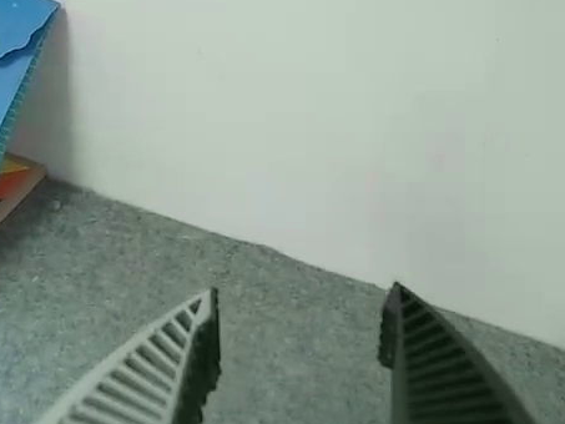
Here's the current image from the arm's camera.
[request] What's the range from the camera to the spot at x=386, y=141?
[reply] around 44.6 cm
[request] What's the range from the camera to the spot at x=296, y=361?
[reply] around 47.0 cm
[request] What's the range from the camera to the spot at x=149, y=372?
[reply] around 10.0 cm
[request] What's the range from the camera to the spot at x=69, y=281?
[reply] around 48.1 cm
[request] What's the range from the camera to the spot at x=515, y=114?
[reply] around 40.6 cm
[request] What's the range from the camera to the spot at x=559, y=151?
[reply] around 41.6 cm
